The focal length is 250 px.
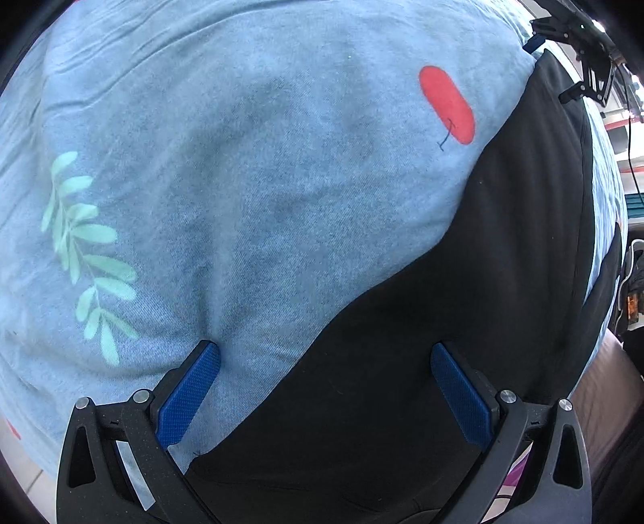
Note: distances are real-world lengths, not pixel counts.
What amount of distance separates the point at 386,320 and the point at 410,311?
1.4 centimetres

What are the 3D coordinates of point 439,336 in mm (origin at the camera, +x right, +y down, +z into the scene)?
(64, 35, 123)

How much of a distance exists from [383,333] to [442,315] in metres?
0.036

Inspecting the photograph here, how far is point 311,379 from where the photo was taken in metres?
0.116

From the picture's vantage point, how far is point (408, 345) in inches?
4.76

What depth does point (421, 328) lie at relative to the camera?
12.3 centimetres

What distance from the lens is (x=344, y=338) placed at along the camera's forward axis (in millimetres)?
119

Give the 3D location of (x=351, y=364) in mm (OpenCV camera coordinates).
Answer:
(14, 46, 118)

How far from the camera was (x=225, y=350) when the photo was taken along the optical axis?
0.109 m

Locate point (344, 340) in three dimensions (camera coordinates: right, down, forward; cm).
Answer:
(1.0, 3.3, 11.9)

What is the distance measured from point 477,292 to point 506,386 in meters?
0.080

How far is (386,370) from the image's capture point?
11.9 centimetres

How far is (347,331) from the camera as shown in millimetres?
120

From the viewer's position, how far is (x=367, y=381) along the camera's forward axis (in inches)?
4.62

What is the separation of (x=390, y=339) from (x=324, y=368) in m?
0.037

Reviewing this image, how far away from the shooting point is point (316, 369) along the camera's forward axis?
117 mm
